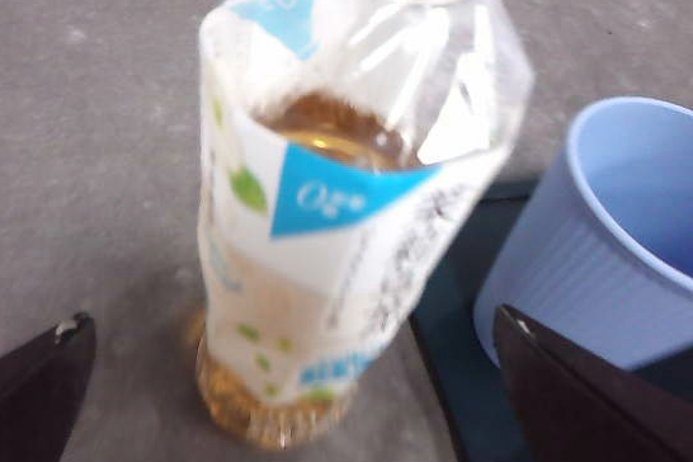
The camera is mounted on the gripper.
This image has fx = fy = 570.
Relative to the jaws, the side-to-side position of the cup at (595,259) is nine centimetres right.
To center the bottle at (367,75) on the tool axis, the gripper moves one centimetre right and five centimetres up.
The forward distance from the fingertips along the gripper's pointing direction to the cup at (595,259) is five centimetres.
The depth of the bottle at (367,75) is eleven centimetres.
